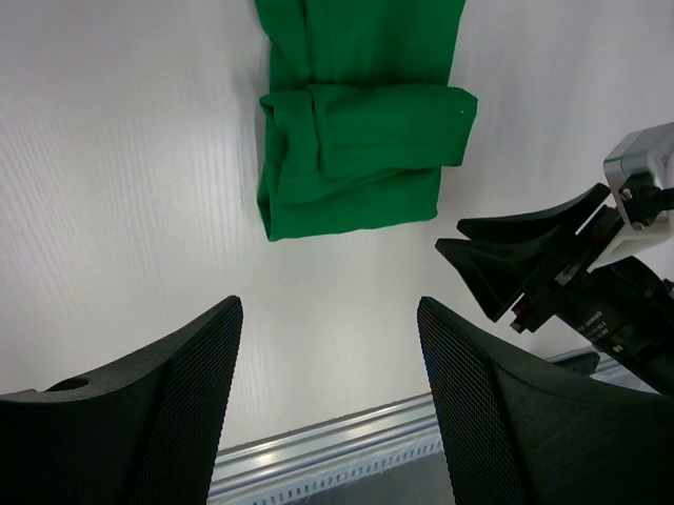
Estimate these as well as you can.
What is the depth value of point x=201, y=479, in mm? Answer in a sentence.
In camera coordinates, point x=201, y=479 has a depth of 102 mm.
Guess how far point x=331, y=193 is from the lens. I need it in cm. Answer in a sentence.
Looking through the camera, point x=331, y=193 is about 30.3 cm away.
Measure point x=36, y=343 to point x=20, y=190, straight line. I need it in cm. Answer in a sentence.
Measured point to point, point x=36, y=343 and point x=20, y=190 are 12.7 cm apart.
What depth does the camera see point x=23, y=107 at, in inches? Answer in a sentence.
Measured from the camera, point x=23, y=107 is 9.8 in away.
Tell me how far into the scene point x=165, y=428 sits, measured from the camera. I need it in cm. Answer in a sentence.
In this image, the depth of point x=165, y=428 is roughly 8.0 cm.
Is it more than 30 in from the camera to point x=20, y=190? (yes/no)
No
